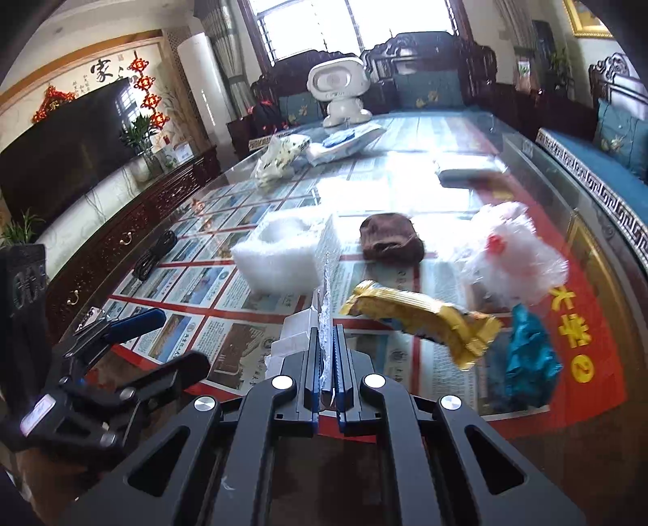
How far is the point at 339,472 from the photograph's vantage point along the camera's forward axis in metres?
0.12

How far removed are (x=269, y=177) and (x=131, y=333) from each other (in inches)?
17.23

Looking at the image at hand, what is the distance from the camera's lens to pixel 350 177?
42.7cm

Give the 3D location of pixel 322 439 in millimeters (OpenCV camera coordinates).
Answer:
(0, 109, 135)

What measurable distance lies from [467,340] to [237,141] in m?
2.19

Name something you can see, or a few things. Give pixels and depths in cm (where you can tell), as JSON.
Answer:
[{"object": "foam block", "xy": [284, 259], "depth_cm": 21.1}, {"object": "white paper wad", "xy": [298, 336]}]

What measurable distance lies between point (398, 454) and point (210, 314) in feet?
0.82

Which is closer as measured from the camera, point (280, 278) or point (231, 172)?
point (280, 278)

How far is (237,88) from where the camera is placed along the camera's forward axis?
1.92m

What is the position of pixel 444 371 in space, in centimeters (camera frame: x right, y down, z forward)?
(8.4, 6.9, 14.7)

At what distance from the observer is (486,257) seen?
6.00 inches

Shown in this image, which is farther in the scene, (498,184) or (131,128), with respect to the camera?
(131,128)

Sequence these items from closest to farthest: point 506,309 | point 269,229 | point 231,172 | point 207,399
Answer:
point 207,399, point 506,309, point 269,229, point 231,172

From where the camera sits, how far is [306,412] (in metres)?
0.07

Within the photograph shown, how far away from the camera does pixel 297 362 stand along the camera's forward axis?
9.3 centimetres

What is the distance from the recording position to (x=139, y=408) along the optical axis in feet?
0.23

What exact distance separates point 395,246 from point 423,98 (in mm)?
1893

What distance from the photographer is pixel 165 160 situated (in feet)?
5.76
